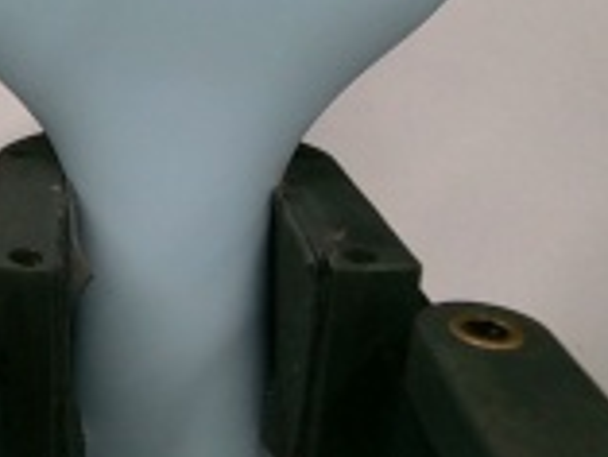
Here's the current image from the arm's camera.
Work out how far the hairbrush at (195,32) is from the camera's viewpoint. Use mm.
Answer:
Roughly 80 millimetres from the viewpoint.
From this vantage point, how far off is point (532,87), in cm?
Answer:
34.6 centimetres.
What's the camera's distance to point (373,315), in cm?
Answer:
8.2 centimetres.
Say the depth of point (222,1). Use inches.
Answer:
Around 3.1 inches.
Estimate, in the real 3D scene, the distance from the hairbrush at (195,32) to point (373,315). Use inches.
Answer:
Straight line: 1.2 inches.
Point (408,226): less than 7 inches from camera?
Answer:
no
